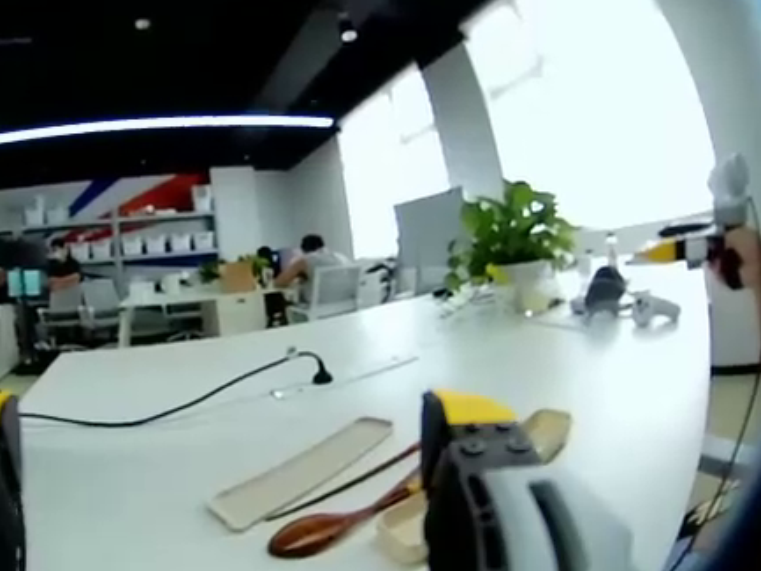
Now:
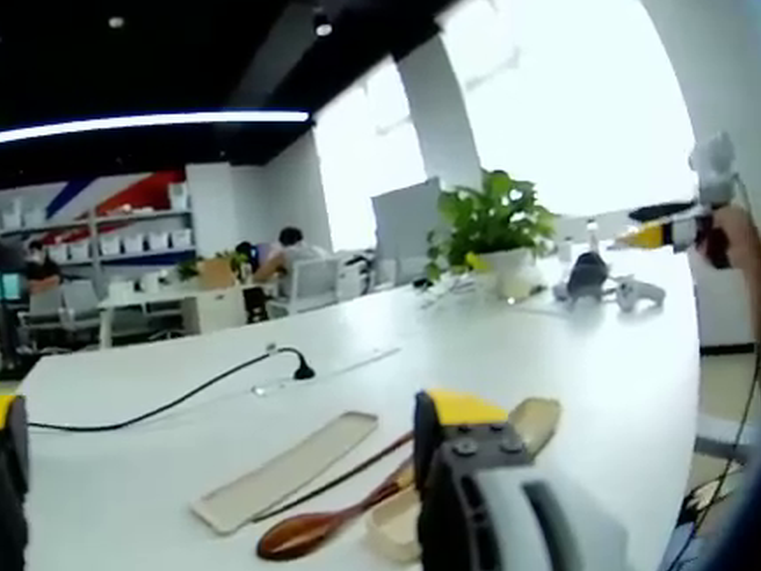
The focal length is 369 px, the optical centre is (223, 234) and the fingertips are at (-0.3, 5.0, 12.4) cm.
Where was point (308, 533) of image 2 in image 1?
[319, 532]
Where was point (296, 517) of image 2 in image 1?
[308, 517]
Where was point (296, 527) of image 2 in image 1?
[307, 527]
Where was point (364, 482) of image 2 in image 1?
[377, 485]
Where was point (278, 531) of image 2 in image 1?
[290, 530]
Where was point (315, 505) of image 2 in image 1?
[327, 506]
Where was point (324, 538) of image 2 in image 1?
[334, 538]
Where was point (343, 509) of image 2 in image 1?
[354, 511]
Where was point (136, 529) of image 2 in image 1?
[150, 523]
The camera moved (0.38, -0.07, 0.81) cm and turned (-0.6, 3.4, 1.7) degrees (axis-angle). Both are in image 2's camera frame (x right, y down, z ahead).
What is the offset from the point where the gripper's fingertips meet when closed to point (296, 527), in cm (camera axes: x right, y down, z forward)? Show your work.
Same point in image 1: (307, 527)
Lens distortion: large, but it mostly cancels out here
With the camera's turn undone = (307, 527) rotated by (0.6, -3.4, -1.7) degrees = (292, 515)
Disparity in y = 515 − 527 = -12 px
Pixels from centre = 515 − 234 = 281 px
Depth = (focal length × move down − pixels from centre × move ahead) ÷ disparity = (369 × (-0.07) − 281 × 0.81) ÷ (-12) = (-25.83 − 227.61) ÷ (-12) = -253.44 ÷ (-12) = 21.1 cm
Right of the camera ≈ 5.6 cm
Down from the camera ≈ 22.4 cm
From the fingertips = (right, down, depth) − fingertips = (5.6, 22.4, 21.1) − (-0.3, 5.0, 12.4) = (5.9, 17.4, 8.7) cm
Between the fingers? no
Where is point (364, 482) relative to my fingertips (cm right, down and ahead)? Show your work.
Same point in image 1: (377, 485)
Lens distortion: too large to triangulate
Depth ≈ 25.6 cm
Right of the camera ≈ 12.6 cm
Down from the camera ≈ 22.1 cm
From the fingertips = (right, down, depth) − fingertips = (12.6, 22.1, 25.6) − (-0.3, 5.0, 12.4) = (12.9, 17.1, 13.2) cm
Between the fingers? no
